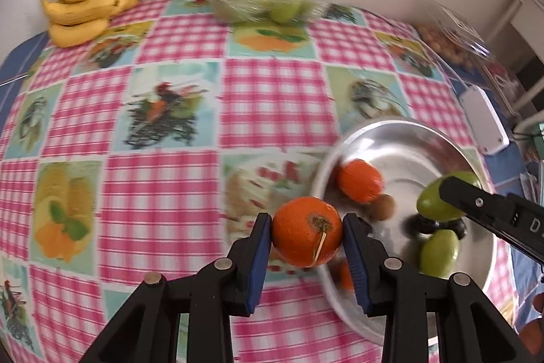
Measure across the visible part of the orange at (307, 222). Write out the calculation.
Real span ≈ 3.6 cm
Edge pixels: (307, 196), (307, 268)
Apparent span = 268 - 196 = 72 px
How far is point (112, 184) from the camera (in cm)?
17.0
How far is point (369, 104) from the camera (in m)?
0.285
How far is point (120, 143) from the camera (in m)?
0.188
